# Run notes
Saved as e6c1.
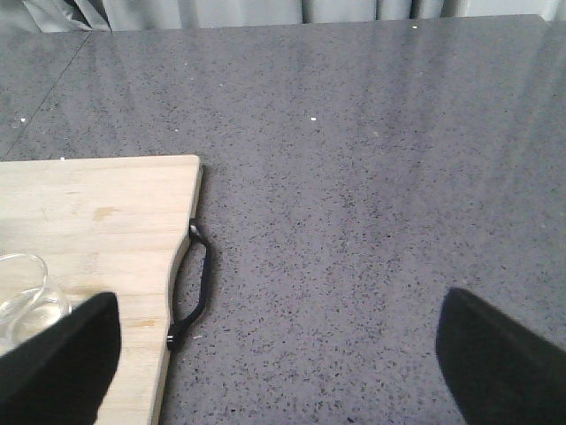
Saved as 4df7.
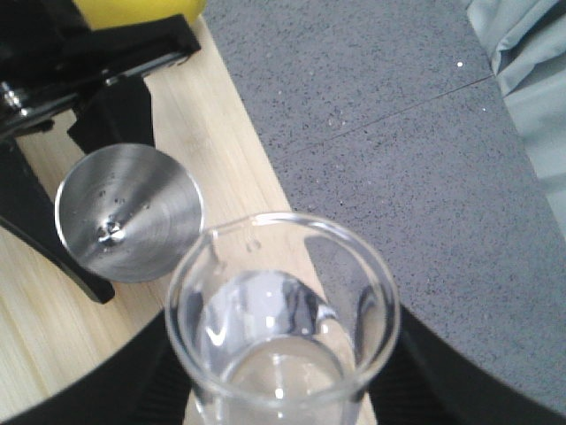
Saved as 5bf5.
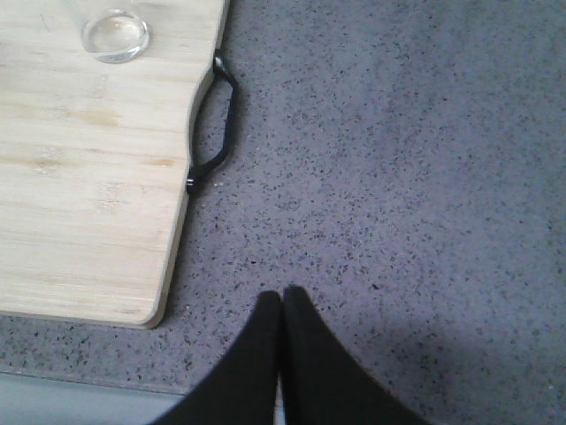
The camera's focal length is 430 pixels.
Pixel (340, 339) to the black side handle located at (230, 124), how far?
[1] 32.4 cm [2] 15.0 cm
2
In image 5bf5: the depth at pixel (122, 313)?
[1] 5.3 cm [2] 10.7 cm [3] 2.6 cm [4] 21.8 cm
4
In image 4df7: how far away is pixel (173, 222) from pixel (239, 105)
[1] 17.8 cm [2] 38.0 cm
1
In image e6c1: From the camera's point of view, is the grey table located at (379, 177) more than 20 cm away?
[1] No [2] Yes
2
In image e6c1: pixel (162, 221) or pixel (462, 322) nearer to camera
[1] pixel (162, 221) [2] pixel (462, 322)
2
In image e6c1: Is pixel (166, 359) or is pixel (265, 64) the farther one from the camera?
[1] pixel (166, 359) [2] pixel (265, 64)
2
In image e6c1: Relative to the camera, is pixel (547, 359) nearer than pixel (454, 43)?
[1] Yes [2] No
1
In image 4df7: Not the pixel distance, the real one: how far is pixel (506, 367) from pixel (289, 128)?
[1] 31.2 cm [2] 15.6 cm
1
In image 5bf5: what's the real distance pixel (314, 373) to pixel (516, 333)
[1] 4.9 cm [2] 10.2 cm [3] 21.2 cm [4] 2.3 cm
3
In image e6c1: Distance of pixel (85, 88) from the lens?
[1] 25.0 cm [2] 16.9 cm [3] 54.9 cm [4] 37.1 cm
3
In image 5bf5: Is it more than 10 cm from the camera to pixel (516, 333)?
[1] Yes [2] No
1
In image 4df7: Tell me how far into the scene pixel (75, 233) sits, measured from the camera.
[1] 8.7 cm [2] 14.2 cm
2
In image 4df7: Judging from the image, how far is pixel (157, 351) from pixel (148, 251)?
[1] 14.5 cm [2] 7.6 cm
2
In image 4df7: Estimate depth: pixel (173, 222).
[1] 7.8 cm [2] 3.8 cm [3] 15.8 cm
3
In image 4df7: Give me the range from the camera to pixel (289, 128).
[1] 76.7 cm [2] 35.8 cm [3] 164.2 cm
2
